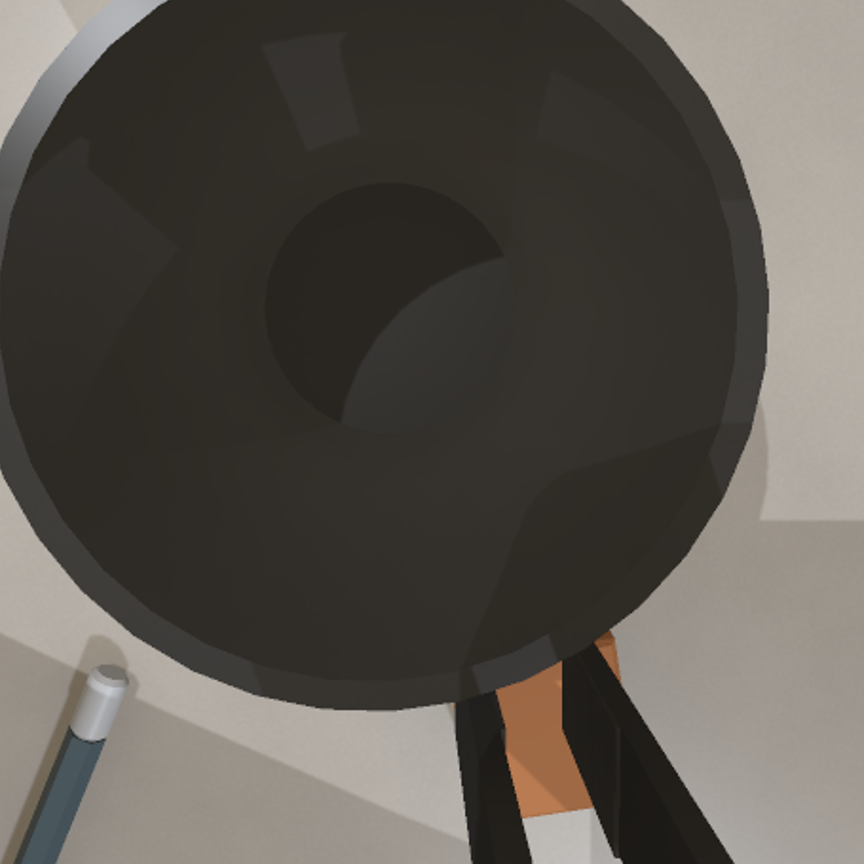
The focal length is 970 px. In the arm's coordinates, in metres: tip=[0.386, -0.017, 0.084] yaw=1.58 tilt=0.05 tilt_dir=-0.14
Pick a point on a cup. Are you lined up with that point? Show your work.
Cup: pixel (367, 310)
Where the gripper would land: (496, 593)
Offset right in the picture ≈ -0.025 m
Offset up in the picture ≈ 0.056 m
Picture right, in the arm's axes = (cos(yaw), sin(yaw)) = (cos(1.58), sin(1.58)) = (-0.009, 1.000)
Picture up, in the arm's axes = (-sin(yaw), cos(yaw)) = (-1.000, -0.009)
Move = offset right × picture right + offset up × picture up = -0.025 × (-0.009, 1.000) + 0.056 × (-1.000, -0.009) = (-0.056, -0.026) m
New position = tip + move = (0.386, -0.017) + (-0.056, -0.026) = (0.330, -0.043) m
Distance to move = √((-0.056)² + (-0.026)²) = 0.062 m
Lined up (within 0.02 m)? 0.062 ≥ 0.02, so no
